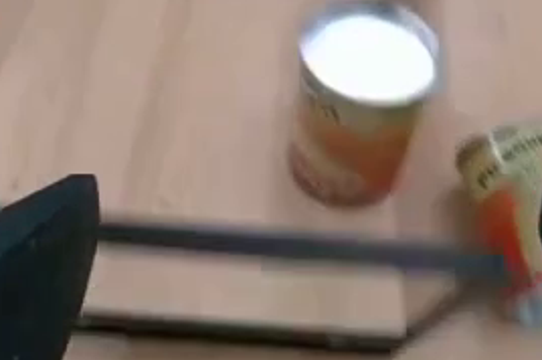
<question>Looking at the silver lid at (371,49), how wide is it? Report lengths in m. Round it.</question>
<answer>About 0.07 m.</answer>
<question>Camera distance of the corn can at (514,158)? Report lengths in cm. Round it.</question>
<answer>About 37 cm.</answer>
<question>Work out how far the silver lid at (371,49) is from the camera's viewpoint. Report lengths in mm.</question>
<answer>About 312 mm.</answer>
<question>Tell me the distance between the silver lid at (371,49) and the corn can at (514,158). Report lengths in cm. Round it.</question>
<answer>About 12 cm.</answer>
